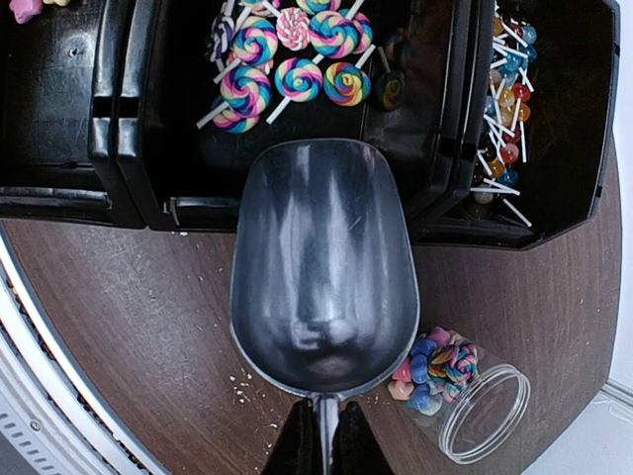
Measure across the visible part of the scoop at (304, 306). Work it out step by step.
True size ≈ 5.9 cm
Edge pixels: (231, 306), (418, 306)
Apparent size = 418 - 231 = 187 px
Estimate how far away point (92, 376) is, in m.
0.198
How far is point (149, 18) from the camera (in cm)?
8.2
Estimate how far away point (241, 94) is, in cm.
15.1
